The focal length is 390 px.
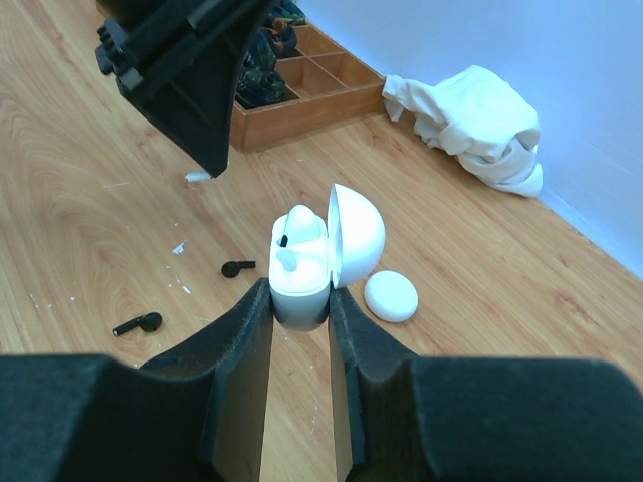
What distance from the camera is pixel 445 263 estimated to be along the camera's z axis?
16.45 inches

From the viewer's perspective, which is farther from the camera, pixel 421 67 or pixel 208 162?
pixel 421 67

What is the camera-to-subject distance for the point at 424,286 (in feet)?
1.269

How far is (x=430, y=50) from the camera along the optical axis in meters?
0.642

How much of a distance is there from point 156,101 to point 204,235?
0.153 m

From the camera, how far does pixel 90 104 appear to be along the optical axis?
423 millimetres

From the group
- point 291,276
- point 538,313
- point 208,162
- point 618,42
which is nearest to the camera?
point 291,276

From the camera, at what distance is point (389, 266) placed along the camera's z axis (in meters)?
0.391

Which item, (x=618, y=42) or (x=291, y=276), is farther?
(x=618, y=42)

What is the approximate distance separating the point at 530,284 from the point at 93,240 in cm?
44.1

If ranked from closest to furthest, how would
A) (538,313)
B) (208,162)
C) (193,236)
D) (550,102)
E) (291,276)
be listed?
(291,276) → (208,162) → (193,236) → (538,313) → (550,102)

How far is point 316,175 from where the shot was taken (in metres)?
0.453

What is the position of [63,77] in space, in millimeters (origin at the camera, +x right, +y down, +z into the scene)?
(-290, -183, 439)

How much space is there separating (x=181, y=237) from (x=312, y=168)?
0.600 ft

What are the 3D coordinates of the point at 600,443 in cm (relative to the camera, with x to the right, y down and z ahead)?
(2.2, 1.6, 3.0)

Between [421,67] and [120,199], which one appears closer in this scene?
[120,199]

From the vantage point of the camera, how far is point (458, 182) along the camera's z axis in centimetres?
53.3

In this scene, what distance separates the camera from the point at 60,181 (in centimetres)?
34.5

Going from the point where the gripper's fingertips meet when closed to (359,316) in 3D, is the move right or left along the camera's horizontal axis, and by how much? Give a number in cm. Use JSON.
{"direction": "right", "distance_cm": 1.7}

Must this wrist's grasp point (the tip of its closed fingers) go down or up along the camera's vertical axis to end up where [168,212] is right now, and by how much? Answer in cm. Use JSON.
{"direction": "up", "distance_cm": 4.3}

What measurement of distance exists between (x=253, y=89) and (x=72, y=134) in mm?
188

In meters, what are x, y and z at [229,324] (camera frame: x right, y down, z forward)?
(-0.022, 0.022, 0.098)

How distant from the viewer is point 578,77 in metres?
0.504

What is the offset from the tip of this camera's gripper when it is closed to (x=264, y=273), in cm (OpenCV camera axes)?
(-4.1, 1.1, 19.4)

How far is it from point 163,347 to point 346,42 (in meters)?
0.692

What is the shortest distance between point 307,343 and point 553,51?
0.505m

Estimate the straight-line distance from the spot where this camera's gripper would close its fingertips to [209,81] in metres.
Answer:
0.147
